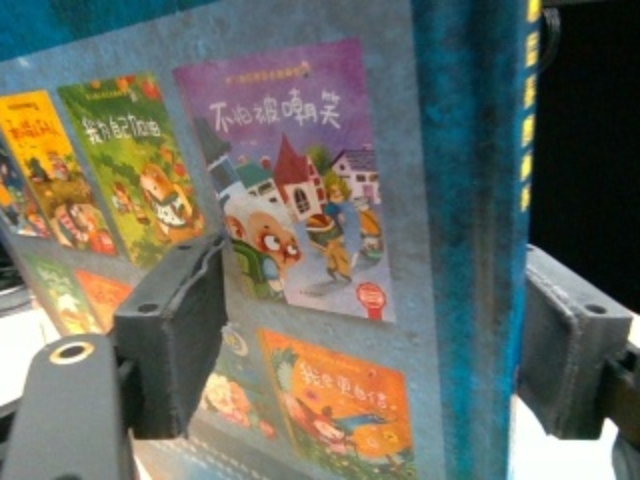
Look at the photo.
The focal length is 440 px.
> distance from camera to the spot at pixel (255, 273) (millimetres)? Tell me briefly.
The depth of the spot at pixel (255, 273) is 96 millimetres.
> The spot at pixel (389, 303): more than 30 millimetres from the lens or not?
Yes
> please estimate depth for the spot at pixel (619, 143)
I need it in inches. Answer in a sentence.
The spot at pixel (619, 143) lies at roughly 47.9 inches from the camera.
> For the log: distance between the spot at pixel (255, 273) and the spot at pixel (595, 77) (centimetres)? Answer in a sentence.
The spot at pixel (595, 77) lies at a distance from the spot at pixel (255, 273) of about 148.1 centimetres.
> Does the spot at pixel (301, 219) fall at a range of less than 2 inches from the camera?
No
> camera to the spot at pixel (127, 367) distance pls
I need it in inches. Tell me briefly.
The spot at pixel (127, 367) sits 3.0 inches from the camera.
